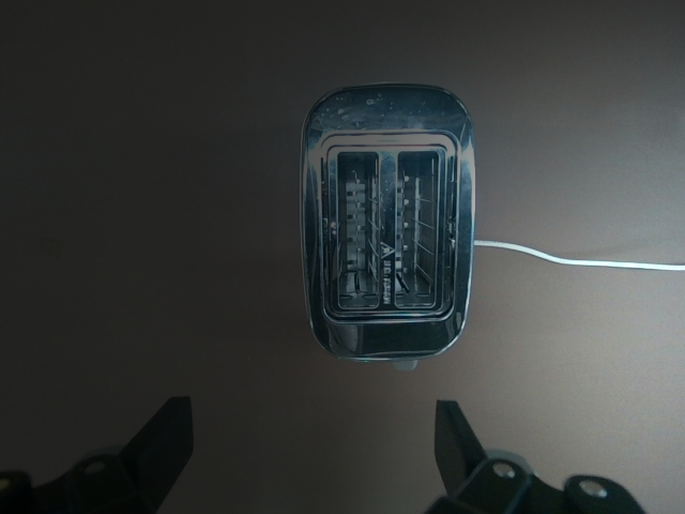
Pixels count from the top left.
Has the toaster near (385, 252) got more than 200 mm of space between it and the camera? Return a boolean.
true
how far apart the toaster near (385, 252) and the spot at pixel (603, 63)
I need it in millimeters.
about 401 mm
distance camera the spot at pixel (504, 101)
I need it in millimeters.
about 524 mm
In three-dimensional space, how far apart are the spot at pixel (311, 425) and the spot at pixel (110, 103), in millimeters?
about 510 mm
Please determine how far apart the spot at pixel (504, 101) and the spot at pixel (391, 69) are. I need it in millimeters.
about 150 mm
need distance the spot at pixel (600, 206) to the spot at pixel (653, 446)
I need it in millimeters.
about 371 mm
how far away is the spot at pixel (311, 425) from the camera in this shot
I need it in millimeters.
about 597 mm
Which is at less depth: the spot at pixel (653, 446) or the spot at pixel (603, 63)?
the spot at pixel (603, 63)
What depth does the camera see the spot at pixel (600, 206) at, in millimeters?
about 548 mm
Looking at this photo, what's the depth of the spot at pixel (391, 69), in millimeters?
about 516 mm
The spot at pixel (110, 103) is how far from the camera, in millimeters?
about 519 mm
